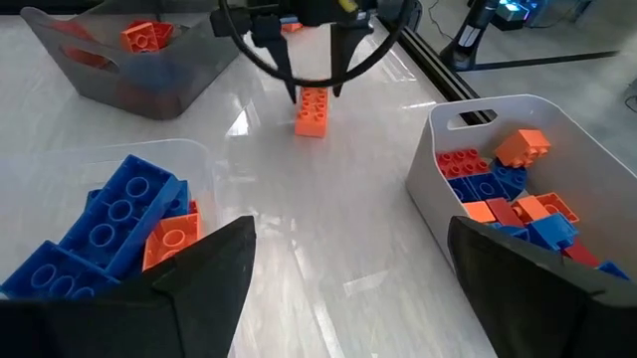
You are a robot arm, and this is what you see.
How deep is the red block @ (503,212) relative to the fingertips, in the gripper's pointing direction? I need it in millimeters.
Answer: 148 mm.
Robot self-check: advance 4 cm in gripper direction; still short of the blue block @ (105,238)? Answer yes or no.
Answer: Yes.
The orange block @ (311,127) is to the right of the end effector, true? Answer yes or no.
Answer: No.
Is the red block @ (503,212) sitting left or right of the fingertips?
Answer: Right.
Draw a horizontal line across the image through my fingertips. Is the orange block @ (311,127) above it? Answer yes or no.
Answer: Yes.
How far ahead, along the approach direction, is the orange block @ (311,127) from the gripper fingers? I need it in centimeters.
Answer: 24.2 cm.
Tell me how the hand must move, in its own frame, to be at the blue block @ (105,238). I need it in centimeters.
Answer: Left by 13.4 cm; down by 4.0 cm; forward by 6.5 cm.
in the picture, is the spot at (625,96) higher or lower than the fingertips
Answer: Higher.
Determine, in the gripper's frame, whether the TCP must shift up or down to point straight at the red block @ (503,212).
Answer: Down.
